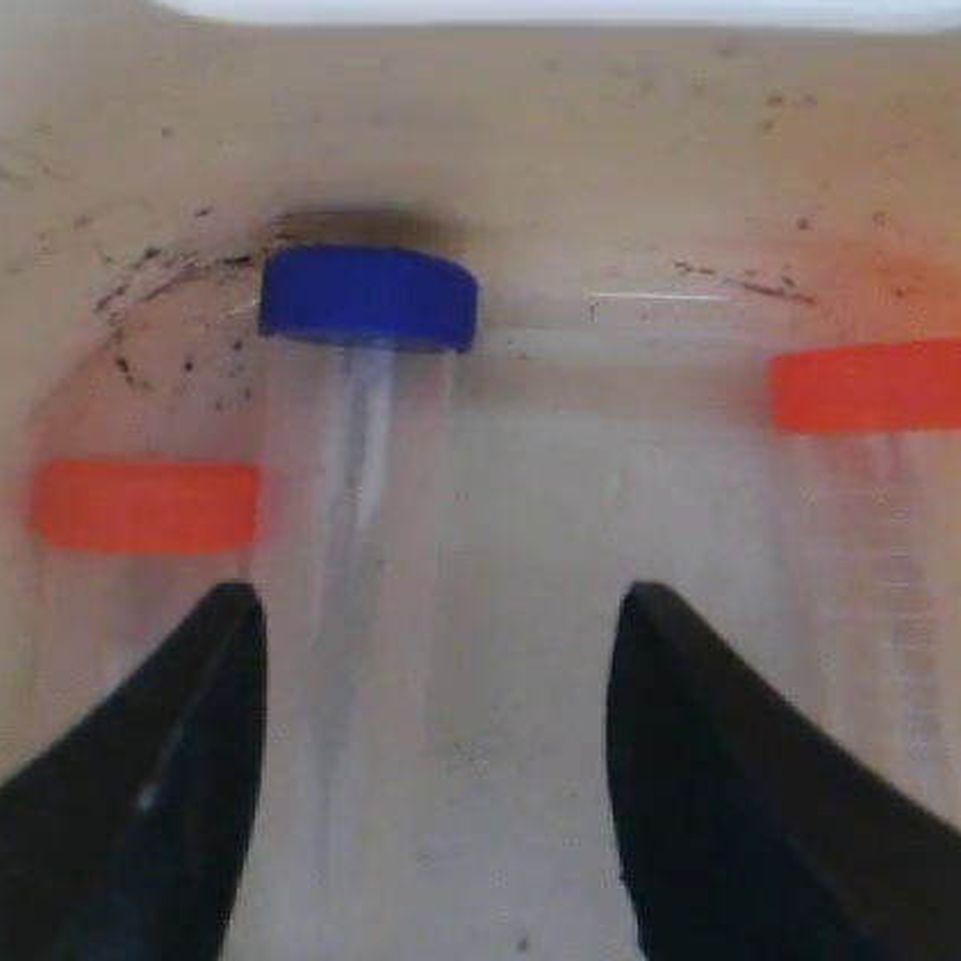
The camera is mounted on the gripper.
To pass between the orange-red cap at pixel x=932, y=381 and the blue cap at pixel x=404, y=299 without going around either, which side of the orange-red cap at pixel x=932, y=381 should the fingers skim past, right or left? left
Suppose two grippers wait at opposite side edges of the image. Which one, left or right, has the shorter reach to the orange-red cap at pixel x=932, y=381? right
